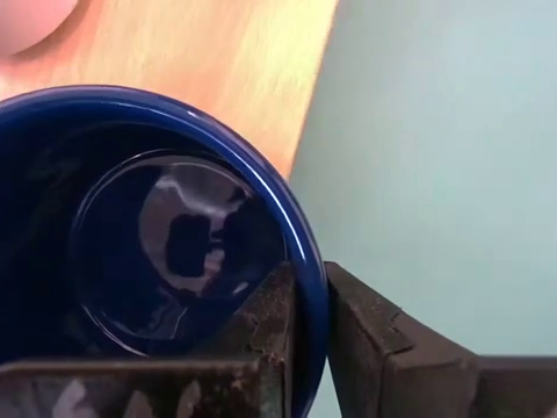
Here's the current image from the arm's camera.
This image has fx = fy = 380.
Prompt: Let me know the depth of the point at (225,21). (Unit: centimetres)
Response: 15.2 cm

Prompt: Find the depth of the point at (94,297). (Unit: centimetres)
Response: 13.7 cm

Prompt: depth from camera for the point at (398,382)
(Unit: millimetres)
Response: 52 mm

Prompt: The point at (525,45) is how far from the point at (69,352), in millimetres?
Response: 250 mm

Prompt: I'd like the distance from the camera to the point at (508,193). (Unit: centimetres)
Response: 20.2 cm

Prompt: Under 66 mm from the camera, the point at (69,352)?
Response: no

